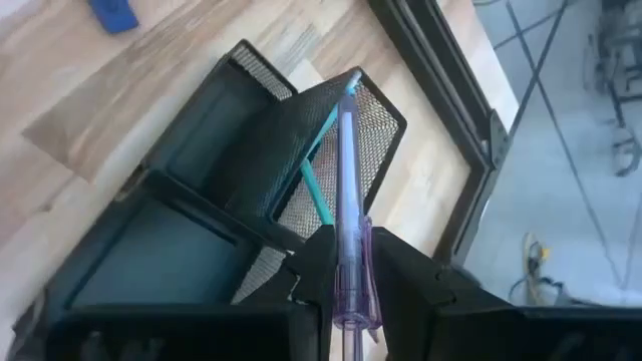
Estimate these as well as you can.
### What margin of depth does the spot at pixel <609, 207> have over the spot at pixel <222, 200>?
1) 6.2 feet 2) 18.7 feet 3) 32.6 feet 4) 10.7 feet
4

### What margin of depth does the spot at pixel <547, 279> have over the spot at pixel <146, 71>?
1) 8.3 feet 2) 15.0 feet
1

### What margin of depth does the spot at pixel <560, 67> have over the translucent purple pen at <351, 212>?
1) 5.1 feet 2) 9.2 feet 3) 16.6 feet
2

### What margin of depth does the spot at pixel <556, 127> have over the spot at pixel <131, 157>?
1) 8.8 feet 2) 4.5 feet 3) 17.4 feet
1

### How far is the translucent purple pen at <351, 212> from the spot at pixel <222, 200>?
1) 0.2 feet 2) 0.7 feet 3) 0.4 feet 4) 1.3 feet
3

### Please determine how far apart the spot at pixel <556, 127> and the spot at pixel <547, 279> are.
1) 4.4 feet 2) 8.7 feet
1

